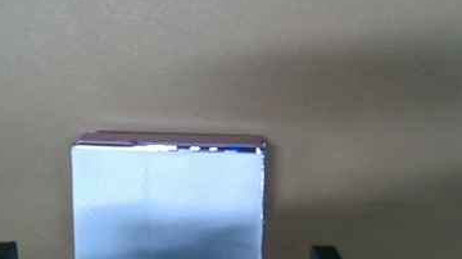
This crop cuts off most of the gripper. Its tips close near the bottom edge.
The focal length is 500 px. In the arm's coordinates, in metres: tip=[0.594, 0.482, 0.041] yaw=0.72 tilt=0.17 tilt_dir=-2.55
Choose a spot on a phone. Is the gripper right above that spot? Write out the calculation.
Phone: pixel (168, 241)
Where the gripper would land: (183, 229)
Offset right in the image ≈ -0.005 m
Offset up in the image ≈ -0.005 m
Image right, in the arm's axes = (cos(yaw), sin(yaw)) = (cos(0.72), sin(0.72)) = (0.752, 0.659)
Image up, in the arm's axes = (-sin(yaw), cos(yaw)) = (-0.659, 0.752)
Move = offset right * image right + offset up * image up = -0.005 * (0.752, 0.659) + (-0.005) * (-0.659, 0.752) = (0.000, -0.007) m
Target = tip + move = (0.594, 0.482) + (0.000, -0.007) = (0.594, 0.475) m
Length of the move = sqrt(0.000^2 + (-0.007)^2) = 0.007 m
Lined up (within 0.02 m)? 0.007 < 0.02, so yes
